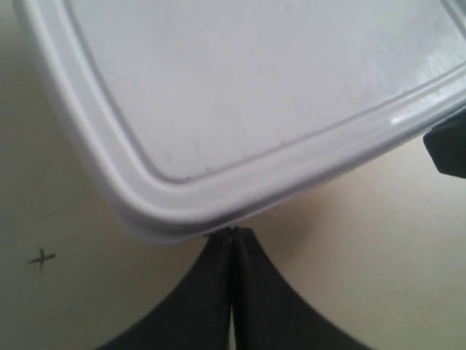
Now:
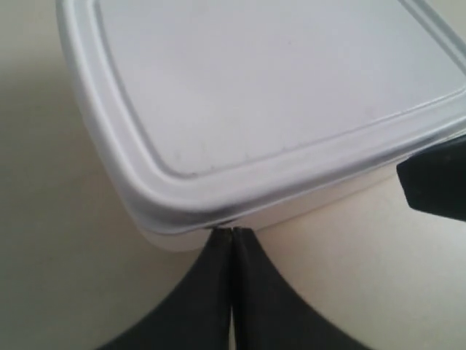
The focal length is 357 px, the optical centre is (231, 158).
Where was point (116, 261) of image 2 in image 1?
out of view
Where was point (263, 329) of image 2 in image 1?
on the gripper
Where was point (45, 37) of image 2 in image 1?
out of view
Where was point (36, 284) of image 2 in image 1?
out of view
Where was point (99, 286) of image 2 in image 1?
out of view
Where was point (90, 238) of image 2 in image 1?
out of view
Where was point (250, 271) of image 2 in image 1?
on the gripper
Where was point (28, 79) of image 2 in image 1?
out of view
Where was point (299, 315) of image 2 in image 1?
on the gripper
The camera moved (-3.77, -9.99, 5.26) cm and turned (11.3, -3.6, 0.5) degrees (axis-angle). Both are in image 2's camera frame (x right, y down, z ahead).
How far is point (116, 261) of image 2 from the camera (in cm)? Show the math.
Same point in image 1: out of view, so can't triangulate
Depth ≈ 15.7 cm
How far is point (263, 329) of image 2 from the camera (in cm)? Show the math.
Same point in image 1: it moves with the camera, so can't triangulate
Depth ≈ 6.4 cm
